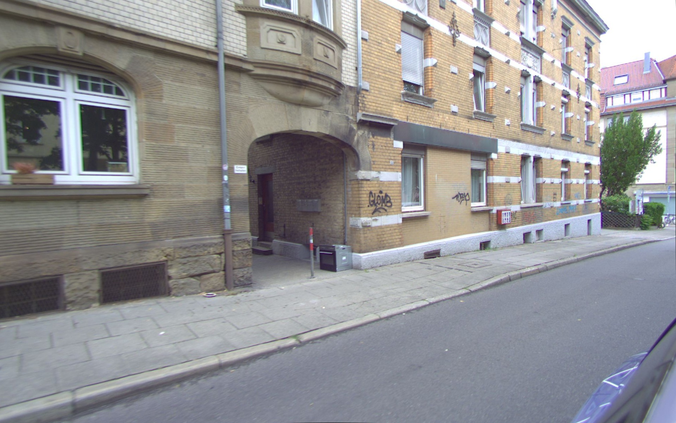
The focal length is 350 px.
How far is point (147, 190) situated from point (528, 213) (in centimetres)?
1415

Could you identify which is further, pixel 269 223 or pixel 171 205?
pixel 269 223

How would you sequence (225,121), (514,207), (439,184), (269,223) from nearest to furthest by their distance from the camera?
1. (225,121)
2. (439,184)
3. (269,223)
4. (514,207)

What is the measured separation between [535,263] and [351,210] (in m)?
5.01

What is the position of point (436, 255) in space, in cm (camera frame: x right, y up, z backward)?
(308, -138, -1042)

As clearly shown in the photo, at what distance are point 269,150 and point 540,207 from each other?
463 inches

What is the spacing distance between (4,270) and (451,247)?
32.6ft

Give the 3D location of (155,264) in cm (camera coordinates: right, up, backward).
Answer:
(-286, -87, -562)

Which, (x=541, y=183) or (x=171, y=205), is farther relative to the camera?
(x=541, y=183)

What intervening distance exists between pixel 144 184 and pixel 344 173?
476 centimetres

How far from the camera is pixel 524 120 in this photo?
13.8 meters

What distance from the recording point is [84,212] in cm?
482

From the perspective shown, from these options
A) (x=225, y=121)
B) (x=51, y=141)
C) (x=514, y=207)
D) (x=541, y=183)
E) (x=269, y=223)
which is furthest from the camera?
(x=541, y=183)

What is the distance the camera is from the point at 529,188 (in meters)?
14.8

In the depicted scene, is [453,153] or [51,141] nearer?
[51,141]

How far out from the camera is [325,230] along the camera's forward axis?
9.45 m

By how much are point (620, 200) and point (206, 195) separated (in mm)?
31252

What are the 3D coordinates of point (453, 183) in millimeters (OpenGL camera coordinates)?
(3787, 730, -11015)

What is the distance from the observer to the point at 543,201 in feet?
49.4

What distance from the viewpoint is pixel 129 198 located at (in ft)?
17.0

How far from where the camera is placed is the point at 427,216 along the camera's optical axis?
33.3 feet

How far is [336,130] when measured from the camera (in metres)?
7.81

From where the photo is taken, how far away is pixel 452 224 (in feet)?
36.2
